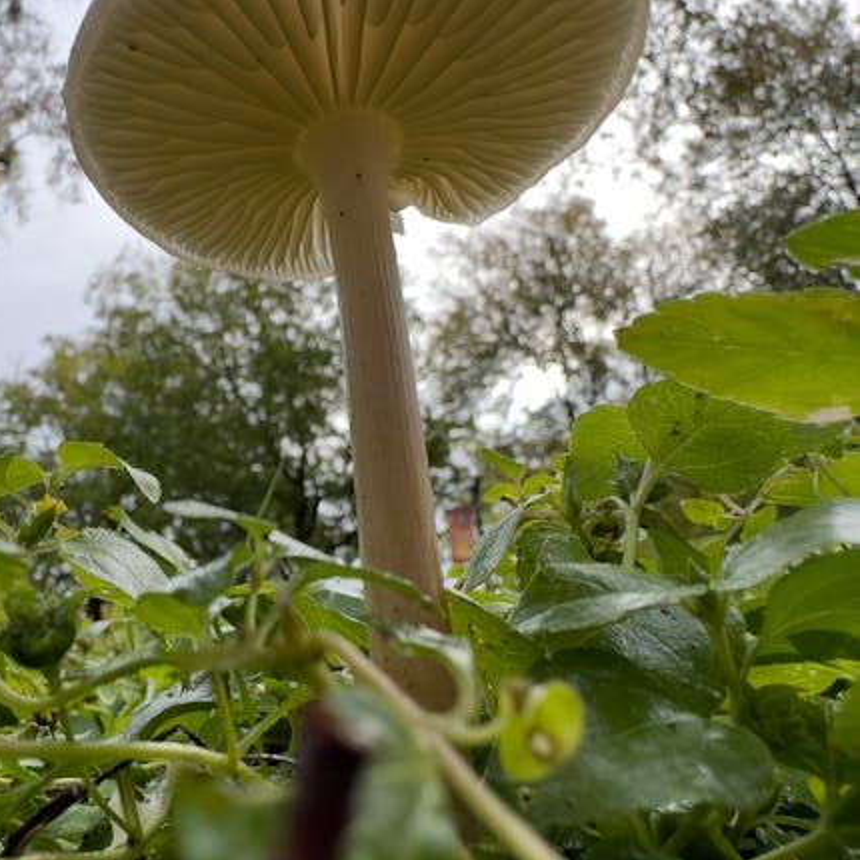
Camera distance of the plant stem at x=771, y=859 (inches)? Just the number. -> 6.0
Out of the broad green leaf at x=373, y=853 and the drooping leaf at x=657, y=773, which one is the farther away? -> drooping leaf
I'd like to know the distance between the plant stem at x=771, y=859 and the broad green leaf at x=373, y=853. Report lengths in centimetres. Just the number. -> 8.5
